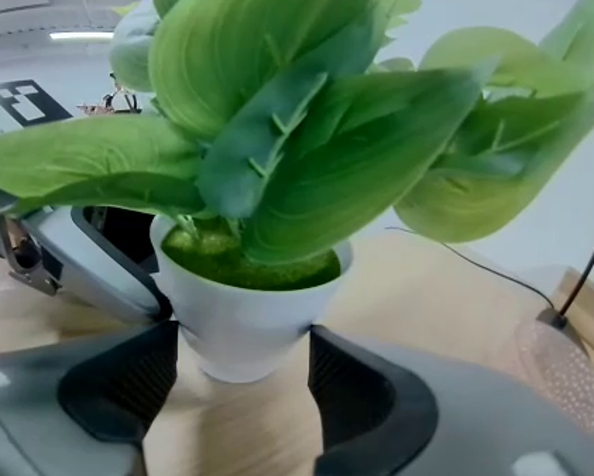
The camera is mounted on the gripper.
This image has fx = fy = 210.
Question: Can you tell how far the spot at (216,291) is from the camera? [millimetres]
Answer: 65

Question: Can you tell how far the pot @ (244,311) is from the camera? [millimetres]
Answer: 71

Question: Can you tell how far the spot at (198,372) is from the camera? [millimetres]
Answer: 119

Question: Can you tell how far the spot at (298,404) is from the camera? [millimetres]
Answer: 120

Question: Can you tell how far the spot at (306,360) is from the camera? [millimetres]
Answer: 152

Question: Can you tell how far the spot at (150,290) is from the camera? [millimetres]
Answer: 87

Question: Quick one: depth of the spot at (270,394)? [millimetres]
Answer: 122

